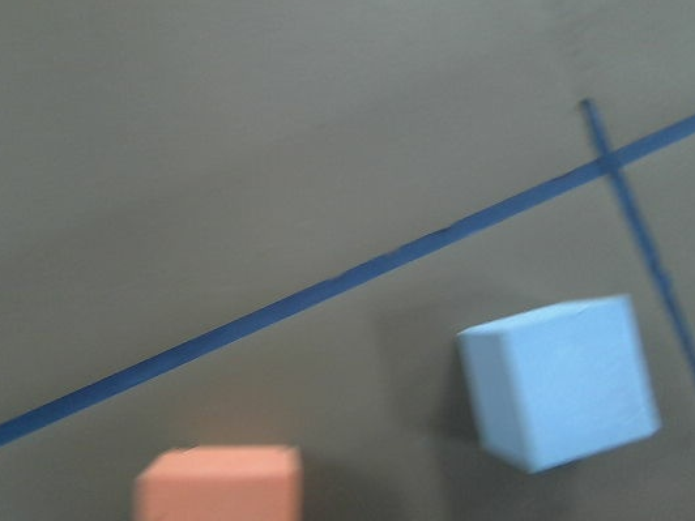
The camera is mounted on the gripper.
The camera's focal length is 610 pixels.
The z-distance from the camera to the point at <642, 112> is 35.2 cm.
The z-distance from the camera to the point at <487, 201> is 33.4 cm.
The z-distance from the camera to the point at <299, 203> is 31.9 cm.
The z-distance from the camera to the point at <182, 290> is 30.6 cm.
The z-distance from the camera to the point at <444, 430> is 31.6 cm.
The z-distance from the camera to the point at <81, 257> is 30.1 cm.
